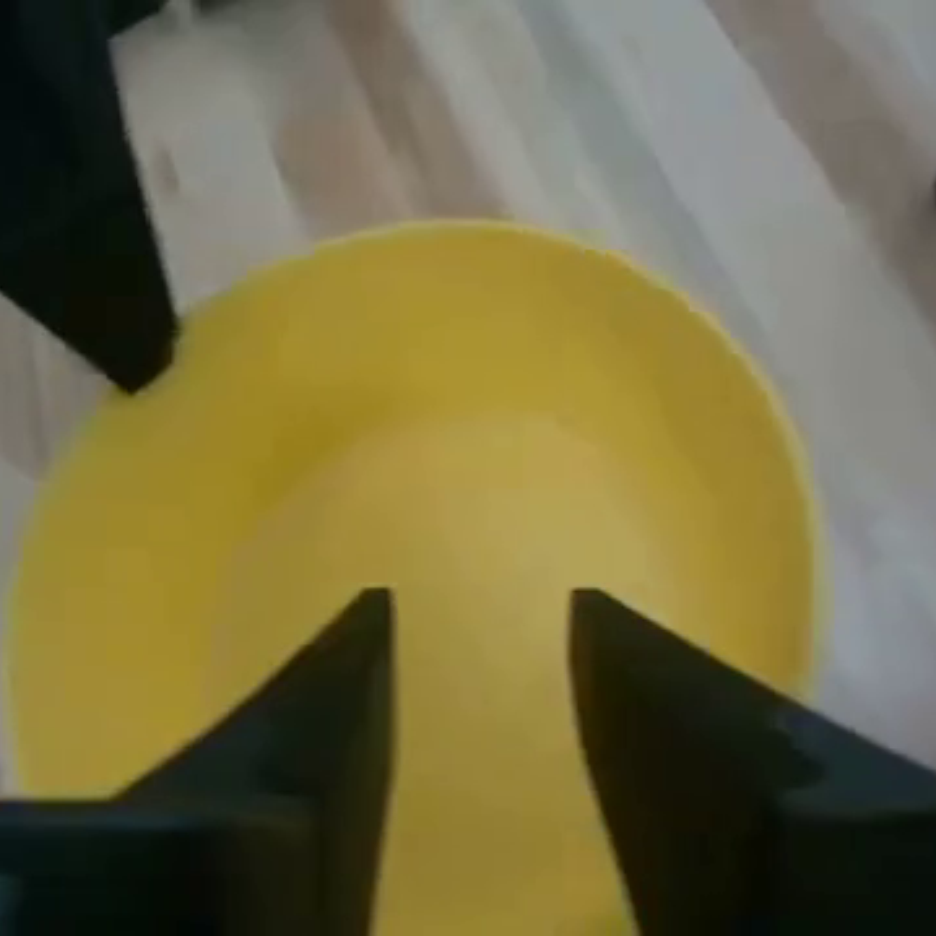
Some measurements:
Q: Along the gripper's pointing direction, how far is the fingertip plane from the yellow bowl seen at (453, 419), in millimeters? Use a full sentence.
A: Moving straight along its axis, the tool tip reaches the level of the yellow bowl seen at (453, 419) after 53 millimeters.
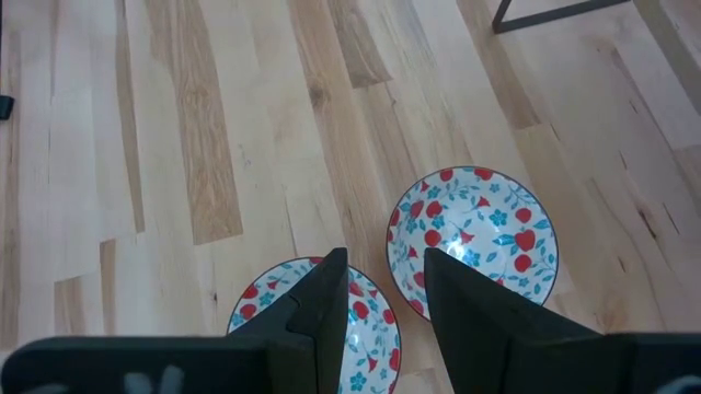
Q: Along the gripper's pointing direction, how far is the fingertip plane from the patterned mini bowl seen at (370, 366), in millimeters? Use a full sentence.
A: Moving straight along its axis, the tool tip reaches the level of the patterned mini bowl seen at (370, 366) after 108 millimeters.
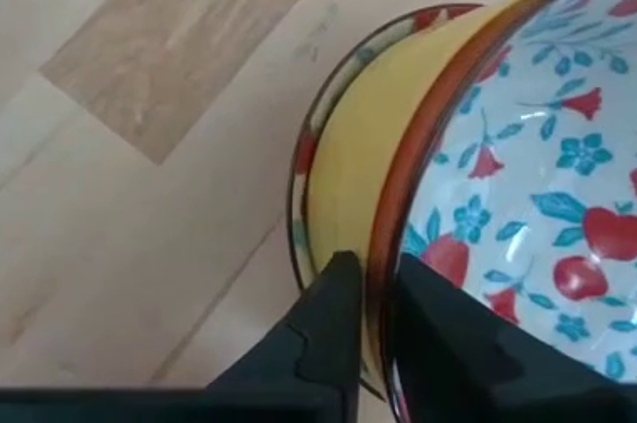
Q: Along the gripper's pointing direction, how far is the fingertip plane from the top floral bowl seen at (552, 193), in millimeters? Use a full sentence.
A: Moving straight along its axis, the tool tip reaches the level of the top floral bowl seen at (552, 193) after 62 millimeters.
